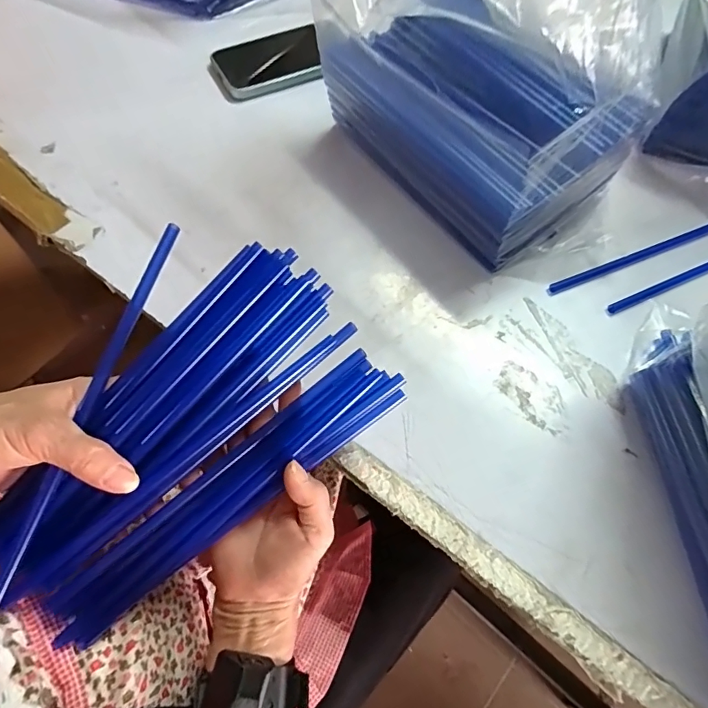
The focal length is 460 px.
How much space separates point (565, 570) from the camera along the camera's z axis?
0.324 metres

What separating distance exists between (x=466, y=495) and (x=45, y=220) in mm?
455

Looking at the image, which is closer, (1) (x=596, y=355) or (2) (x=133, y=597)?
(2) (x=133, y=597)

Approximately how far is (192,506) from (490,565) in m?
0.213

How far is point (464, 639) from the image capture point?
3.177 feet

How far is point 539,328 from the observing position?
417 millimetres

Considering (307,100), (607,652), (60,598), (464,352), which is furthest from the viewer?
(307,100)

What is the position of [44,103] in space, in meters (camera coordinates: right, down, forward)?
(-0.331, -0.266, 0.510)

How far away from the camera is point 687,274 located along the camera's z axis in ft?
1.459

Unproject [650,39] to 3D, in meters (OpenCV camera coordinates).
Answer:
(0.226, -0.238, 0.362)

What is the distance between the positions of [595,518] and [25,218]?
1.860ft

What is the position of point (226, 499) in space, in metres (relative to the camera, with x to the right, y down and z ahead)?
(-0.081, 0.094, 0.289)

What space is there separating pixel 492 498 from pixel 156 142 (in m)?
0.475

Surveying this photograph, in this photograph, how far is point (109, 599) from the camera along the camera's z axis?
27.0 centimetres

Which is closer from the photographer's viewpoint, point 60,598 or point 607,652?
point 60,598

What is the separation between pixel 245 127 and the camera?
1.673 ft

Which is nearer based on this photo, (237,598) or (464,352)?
(237,598)

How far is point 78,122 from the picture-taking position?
19.57 inches

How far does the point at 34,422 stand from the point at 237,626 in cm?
17.4

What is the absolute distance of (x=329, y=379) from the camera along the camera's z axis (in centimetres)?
31.7

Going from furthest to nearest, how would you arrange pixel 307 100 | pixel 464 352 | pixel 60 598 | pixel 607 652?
pixel 307 100
pixel 464 352
pixel 607 652
pixel 60 598

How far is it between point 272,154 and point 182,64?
165 mm

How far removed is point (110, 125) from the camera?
0.496 meters
